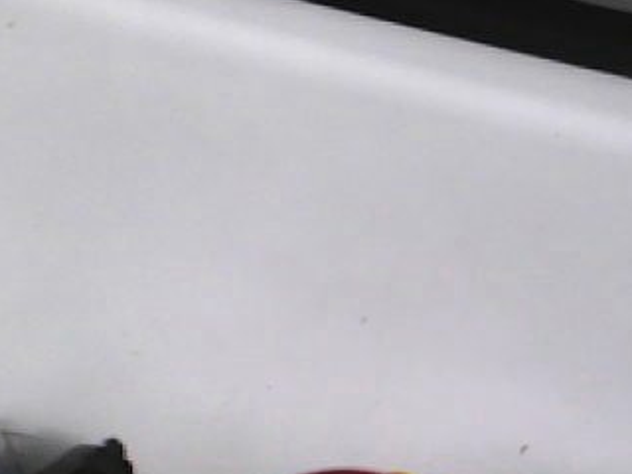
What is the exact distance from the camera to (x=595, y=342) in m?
0.189

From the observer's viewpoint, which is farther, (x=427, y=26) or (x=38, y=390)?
(x=427, y=26)

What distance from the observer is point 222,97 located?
21.6cm

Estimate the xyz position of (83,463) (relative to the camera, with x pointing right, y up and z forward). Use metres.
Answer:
(-0.025, -0.024, 0.107)

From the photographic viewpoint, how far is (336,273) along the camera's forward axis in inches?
7.80

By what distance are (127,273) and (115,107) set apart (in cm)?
3.8

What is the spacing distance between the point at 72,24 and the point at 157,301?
69mm

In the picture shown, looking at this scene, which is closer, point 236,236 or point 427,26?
point 236,236

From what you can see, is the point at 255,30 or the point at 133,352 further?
the point at 255,30

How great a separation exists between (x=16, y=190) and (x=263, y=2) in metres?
0.068

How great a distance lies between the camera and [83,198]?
208mm

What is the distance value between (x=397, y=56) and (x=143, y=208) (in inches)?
2.55

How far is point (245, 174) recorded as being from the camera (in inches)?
8.19

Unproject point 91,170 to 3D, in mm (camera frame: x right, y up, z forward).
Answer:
(-46, 14, 210)

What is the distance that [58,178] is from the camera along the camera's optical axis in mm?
210

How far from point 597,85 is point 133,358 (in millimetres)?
115

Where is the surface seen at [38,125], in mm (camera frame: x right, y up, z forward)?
(-58, 23, 215)

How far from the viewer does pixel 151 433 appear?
18.8 centimetres

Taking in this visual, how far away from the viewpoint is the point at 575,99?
0.211m

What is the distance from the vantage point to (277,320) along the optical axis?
0.639ft

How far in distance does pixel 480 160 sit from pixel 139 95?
0.075 metres
